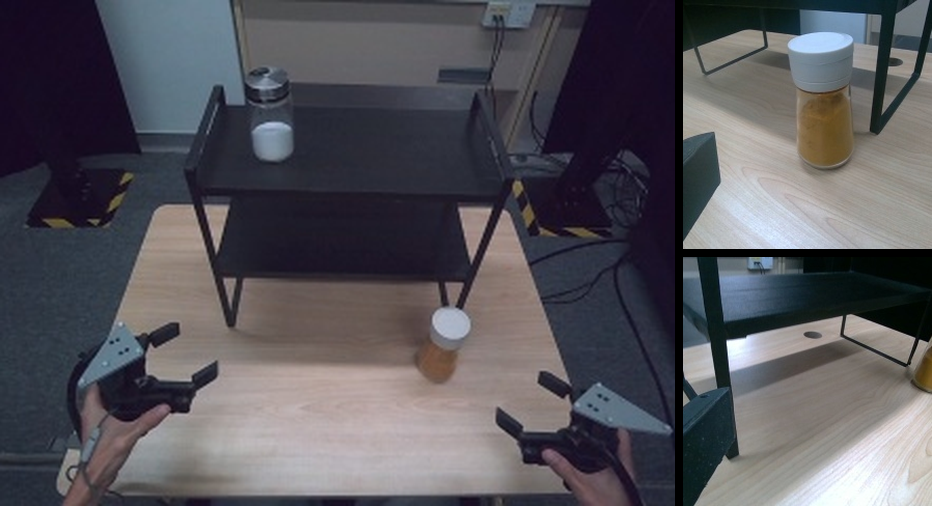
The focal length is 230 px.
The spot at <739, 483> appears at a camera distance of 9.6 in.
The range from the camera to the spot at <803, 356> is 21.0 in.
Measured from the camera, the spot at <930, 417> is 14.7 in away.
